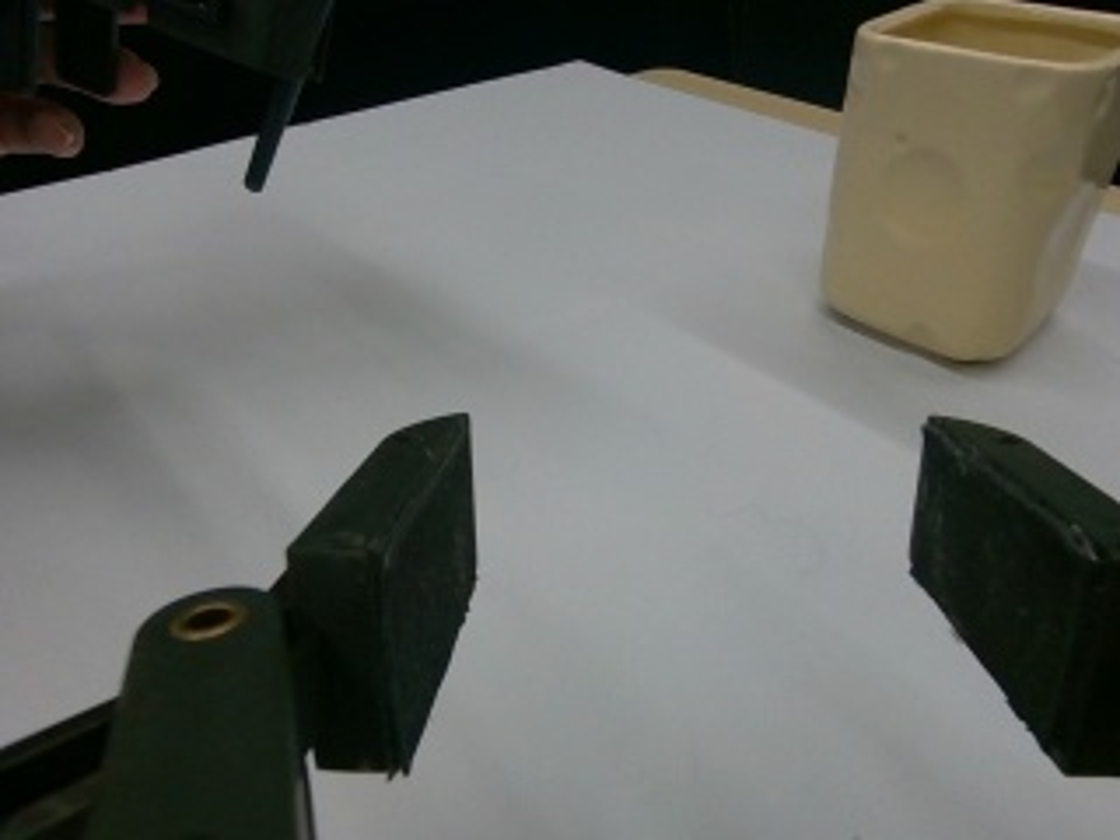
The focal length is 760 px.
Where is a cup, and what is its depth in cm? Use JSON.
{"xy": [992, 82], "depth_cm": 22.5}
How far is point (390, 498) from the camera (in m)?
0.078
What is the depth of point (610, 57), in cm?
157.2
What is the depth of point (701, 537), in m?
0.224
